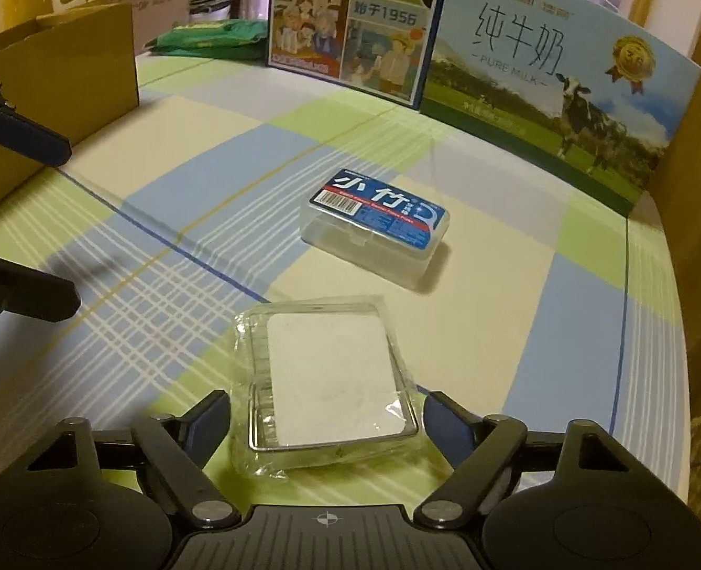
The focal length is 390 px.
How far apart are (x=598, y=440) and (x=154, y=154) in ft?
1.171

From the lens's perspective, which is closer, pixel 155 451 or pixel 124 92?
pixel 155 451

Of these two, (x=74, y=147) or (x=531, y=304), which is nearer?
(x=531, y=304)

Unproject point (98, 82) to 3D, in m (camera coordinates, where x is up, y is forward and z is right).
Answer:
(0.209, 0.296, -0.249)

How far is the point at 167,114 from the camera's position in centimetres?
35.6

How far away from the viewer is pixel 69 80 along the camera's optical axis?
0.259m

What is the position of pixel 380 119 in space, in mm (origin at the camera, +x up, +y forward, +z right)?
(178, 396, 33)

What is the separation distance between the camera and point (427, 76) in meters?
0.392

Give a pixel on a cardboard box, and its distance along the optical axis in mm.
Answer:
[65,78], 253 mm

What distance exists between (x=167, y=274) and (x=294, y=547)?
0.202 metres

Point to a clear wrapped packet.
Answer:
(328, 389)

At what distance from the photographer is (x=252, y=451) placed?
13.5 centimetres

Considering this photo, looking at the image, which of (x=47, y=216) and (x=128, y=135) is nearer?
(x=47, y=216)

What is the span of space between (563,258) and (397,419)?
21.7 cm

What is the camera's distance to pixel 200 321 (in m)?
0.198

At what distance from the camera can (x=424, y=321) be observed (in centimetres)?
22.0

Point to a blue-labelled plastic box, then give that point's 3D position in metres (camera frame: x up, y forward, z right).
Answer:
(374,226), at (0.034, 0.223, 0.014)

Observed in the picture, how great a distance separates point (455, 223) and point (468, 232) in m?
0.013

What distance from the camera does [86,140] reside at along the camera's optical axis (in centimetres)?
31.3

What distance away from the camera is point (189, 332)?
192 mm
